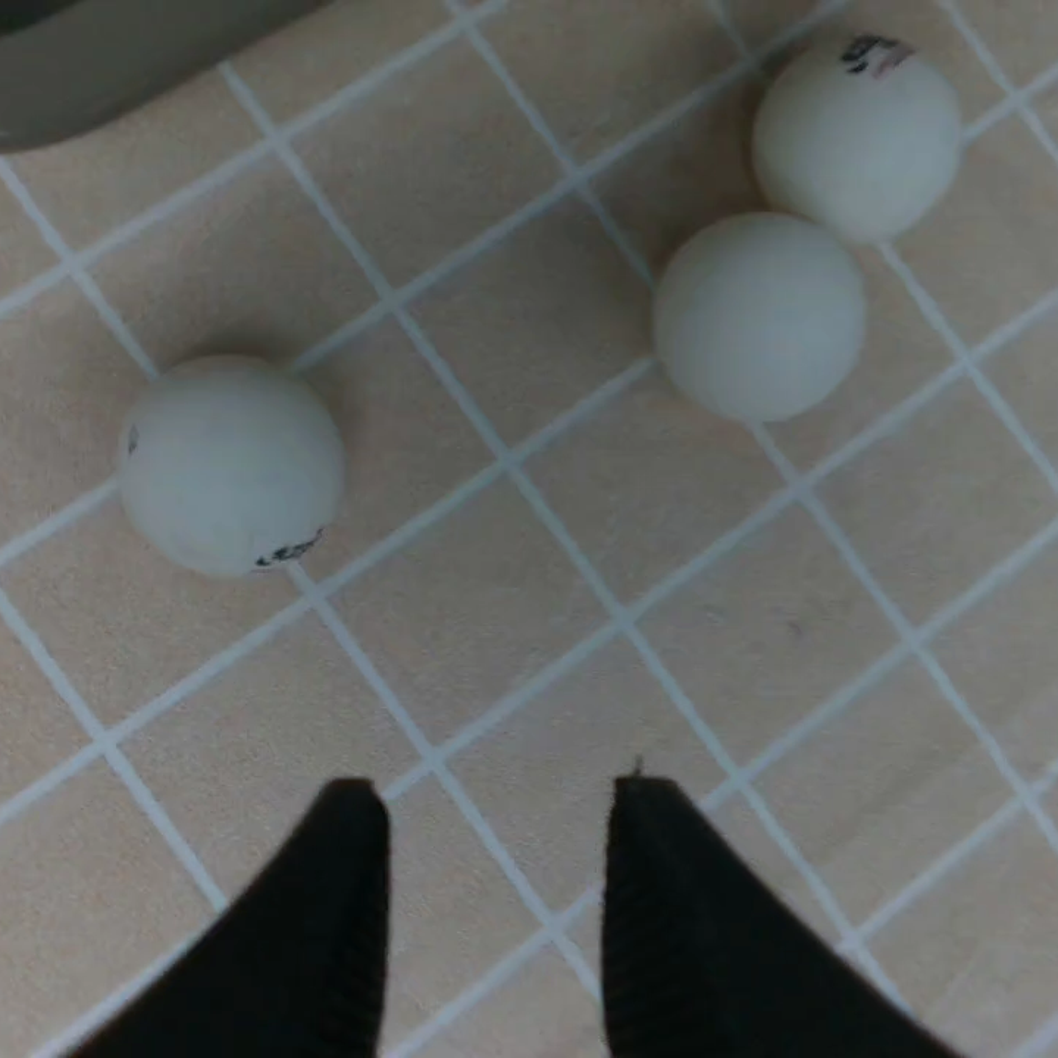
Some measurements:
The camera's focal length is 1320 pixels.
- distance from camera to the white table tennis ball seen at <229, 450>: 22.2 centimetres
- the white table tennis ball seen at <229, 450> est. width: 3.8 centimetres
